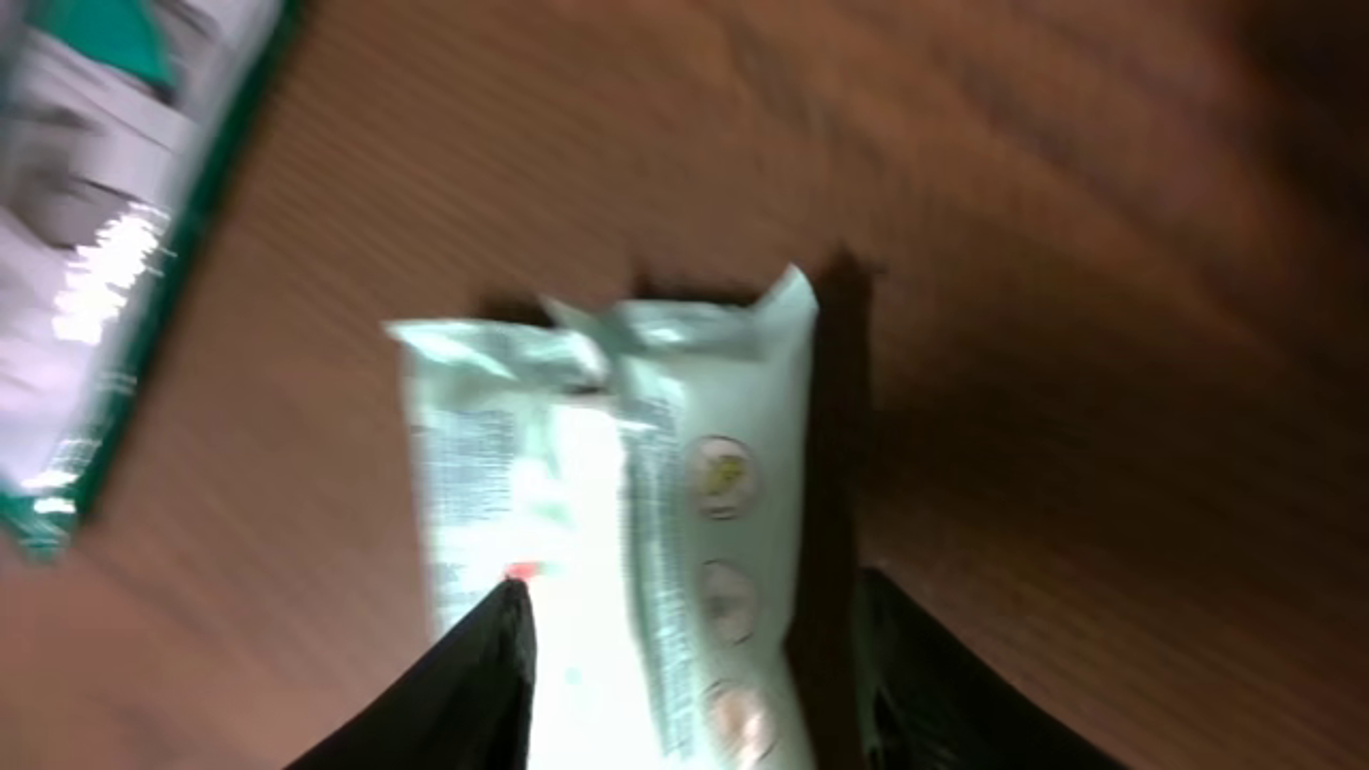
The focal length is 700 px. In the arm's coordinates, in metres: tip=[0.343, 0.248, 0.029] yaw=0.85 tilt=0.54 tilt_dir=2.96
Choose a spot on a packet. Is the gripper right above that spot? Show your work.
Packet: at (140, 73)
Where the gripper would land: (704, 607)
Gap right in the picture ≈ -0.140 m
Gap up in the picture ≈ 0.108 m
Picture right, in the arm's axes = (cos(yaw), sin(yaw)) = (cos(0.85), sin(0.85)) = (0.660, 0.751)
Picture up, in the arm's axes = (-sin(yaw), cos(yaw)) = (-0.751, 0.660)
Move = gap right × picture right + gap up × picture up = -0.140 × (0.660, 0.751) + 0.108 × (-0.751, 0.660) = (-0.174, -0.034) m
Goal = tip + move = (0.343, 0.248) + (-0.174, -0.034) = (0.169, 0.214) m
Length of the move = √((-0.174)² + (-0.034)²) = 0.177 m
Lined up (within 0.02 m)? 0.177 ≥ 0.02, so no
